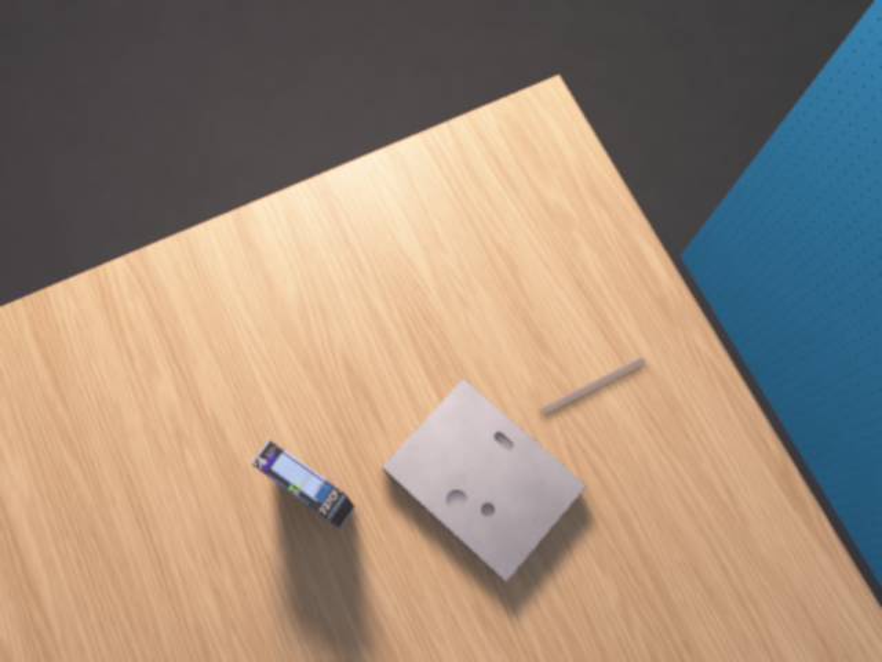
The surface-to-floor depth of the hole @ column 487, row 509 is 0.5 cm.
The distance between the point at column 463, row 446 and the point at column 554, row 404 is 6.2 cm.
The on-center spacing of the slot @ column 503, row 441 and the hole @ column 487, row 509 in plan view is 4.0 cm.
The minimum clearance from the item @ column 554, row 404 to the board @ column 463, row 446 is 1.8 cm.
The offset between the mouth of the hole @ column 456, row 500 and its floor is 0.3 cm.
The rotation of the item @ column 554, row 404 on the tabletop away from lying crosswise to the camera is 27 degrees.
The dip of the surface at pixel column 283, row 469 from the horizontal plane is 0 degrees.
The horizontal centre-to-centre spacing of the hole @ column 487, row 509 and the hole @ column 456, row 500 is 1.8 cm.
